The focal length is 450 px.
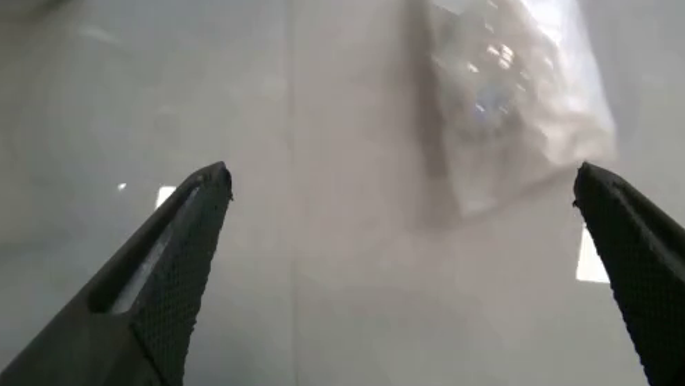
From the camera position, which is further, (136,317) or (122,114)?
(122,114)

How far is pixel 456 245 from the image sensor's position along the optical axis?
0.400 m

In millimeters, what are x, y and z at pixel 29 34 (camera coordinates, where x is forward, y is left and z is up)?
(362, 242, 123)

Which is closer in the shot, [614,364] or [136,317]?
[136,317]

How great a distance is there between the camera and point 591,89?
1.164 feet

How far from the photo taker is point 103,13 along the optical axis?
0.355 m

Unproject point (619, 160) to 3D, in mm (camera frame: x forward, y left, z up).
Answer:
(369, -238, 28)

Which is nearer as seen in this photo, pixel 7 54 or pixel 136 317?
pixel 136 317

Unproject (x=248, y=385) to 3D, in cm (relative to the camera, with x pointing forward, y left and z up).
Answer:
(44.6, 9.2, -19.0)

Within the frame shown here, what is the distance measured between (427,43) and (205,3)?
172mm

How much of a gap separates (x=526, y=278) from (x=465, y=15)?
240 mm

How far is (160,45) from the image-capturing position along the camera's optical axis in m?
0.359

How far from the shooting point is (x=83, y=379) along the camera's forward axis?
0.266 feet

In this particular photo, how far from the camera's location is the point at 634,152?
0.367 metres

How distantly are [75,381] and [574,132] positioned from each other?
382 mm

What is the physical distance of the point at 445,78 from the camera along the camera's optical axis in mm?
351

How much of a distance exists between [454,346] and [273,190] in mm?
233

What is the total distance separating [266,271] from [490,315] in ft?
0.710

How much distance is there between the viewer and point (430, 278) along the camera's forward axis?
41.2 centimetres

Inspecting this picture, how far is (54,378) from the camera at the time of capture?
0.081m

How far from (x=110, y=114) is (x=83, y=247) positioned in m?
0.125
